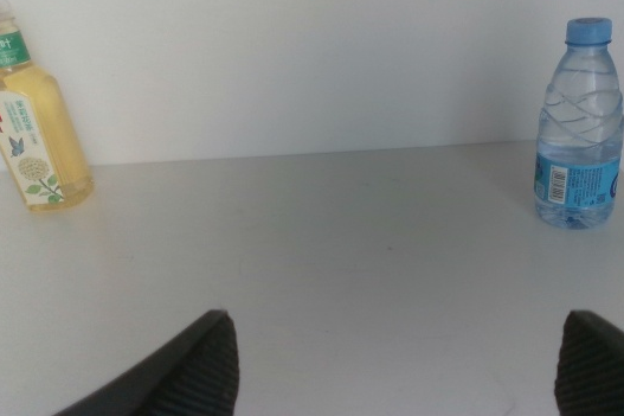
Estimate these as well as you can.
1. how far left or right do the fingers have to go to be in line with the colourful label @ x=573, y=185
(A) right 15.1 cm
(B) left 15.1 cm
A
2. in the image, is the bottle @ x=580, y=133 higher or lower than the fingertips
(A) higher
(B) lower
A
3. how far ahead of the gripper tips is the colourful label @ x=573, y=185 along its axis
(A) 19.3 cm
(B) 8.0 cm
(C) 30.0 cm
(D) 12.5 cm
C
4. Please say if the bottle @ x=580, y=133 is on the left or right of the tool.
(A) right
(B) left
A
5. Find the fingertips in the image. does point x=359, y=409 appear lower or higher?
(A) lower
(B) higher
A
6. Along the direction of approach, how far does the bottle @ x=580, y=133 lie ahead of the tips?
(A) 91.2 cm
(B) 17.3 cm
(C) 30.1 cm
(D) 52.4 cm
C
